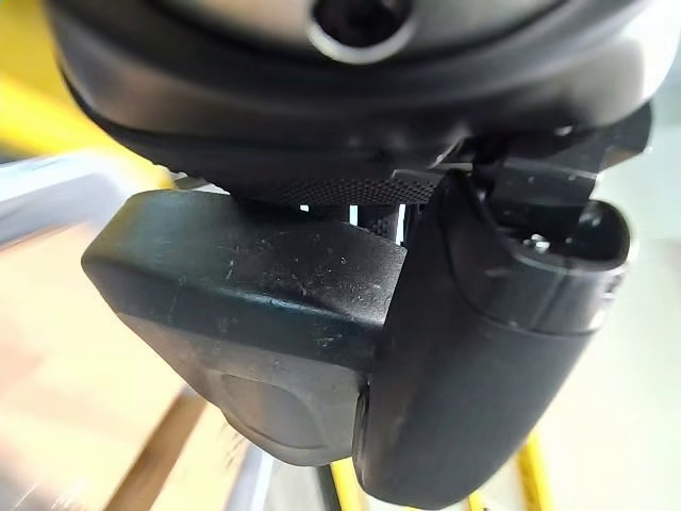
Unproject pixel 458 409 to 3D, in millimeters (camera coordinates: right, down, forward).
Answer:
(23, 32, 73)

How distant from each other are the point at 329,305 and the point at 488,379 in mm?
41

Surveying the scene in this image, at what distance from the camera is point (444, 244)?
60 mm

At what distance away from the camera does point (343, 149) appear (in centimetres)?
5.8

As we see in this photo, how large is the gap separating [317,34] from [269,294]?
59 millimetres

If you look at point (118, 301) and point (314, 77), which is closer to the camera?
point (314, 77)

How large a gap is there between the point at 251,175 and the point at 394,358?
53 millimetres

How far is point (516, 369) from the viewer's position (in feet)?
0.20

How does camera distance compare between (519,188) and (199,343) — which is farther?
(199,343)

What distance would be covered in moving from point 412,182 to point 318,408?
0.08 metres

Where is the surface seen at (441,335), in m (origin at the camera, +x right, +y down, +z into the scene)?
(0.017, 0.014, 0.065)

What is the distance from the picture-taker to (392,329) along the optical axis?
76mm

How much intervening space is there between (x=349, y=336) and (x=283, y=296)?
0.067 feet

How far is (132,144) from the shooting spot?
0.06 m

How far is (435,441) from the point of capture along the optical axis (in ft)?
0.27

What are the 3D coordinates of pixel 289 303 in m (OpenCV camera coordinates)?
(-0.017, 0.009, 0.084)

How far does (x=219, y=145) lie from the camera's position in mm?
61

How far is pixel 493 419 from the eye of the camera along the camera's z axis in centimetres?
7.2

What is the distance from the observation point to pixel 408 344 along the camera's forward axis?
0.238 feet

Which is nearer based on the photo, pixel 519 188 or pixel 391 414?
pixel 519 188

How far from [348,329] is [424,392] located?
24 millimetres
